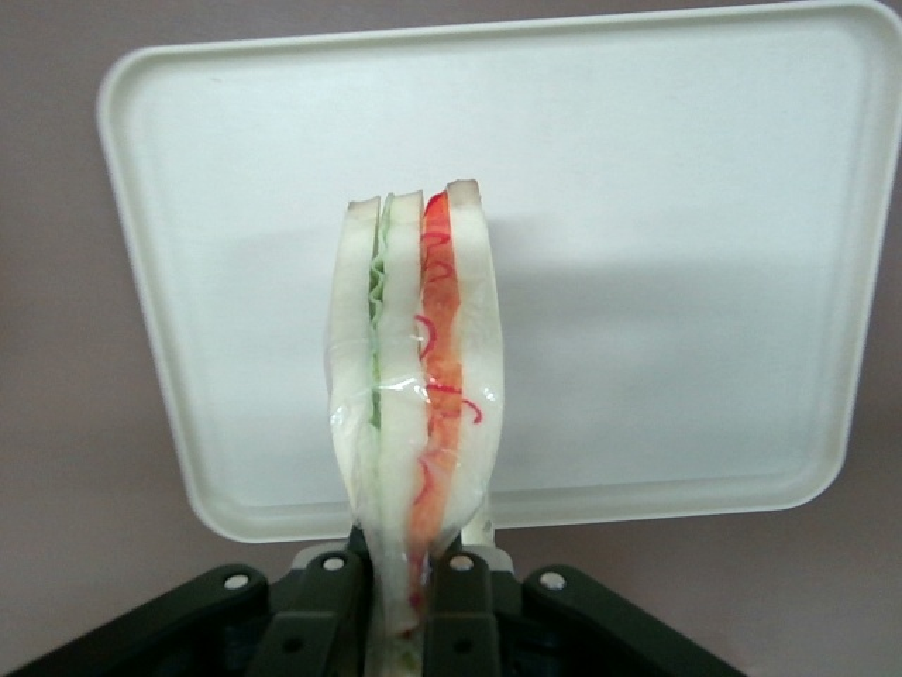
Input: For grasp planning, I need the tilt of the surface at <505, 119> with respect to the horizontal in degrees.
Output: 1
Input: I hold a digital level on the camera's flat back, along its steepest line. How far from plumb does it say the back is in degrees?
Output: 73
